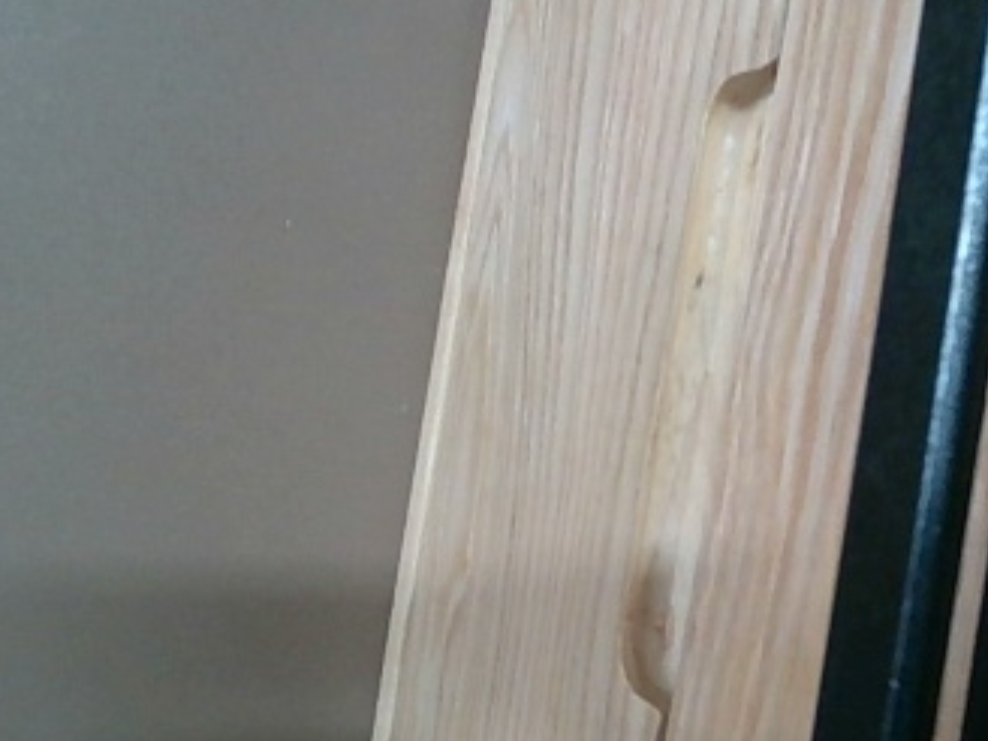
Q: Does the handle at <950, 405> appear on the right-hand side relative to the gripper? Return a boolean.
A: True
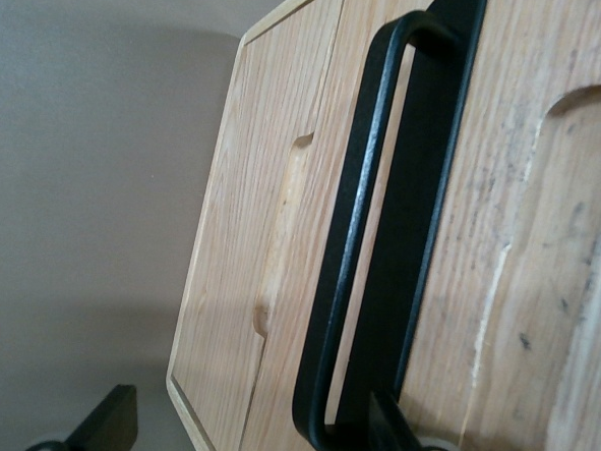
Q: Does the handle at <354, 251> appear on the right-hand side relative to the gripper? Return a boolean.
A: True
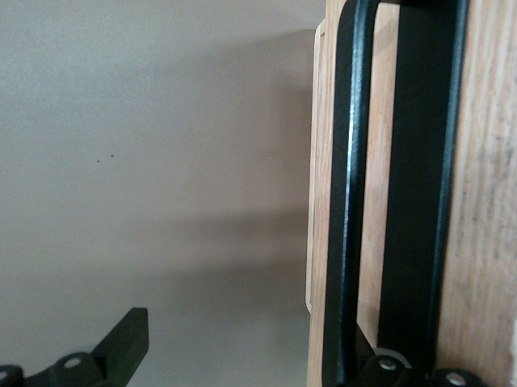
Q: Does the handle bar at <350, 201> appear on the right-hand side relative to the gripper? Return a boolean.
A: True
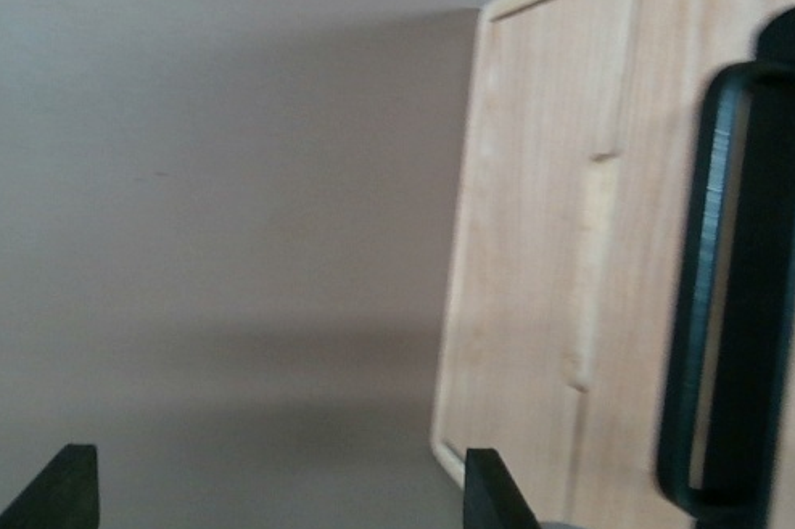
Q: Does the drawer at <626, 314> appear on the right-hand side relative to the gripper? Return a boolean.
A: True
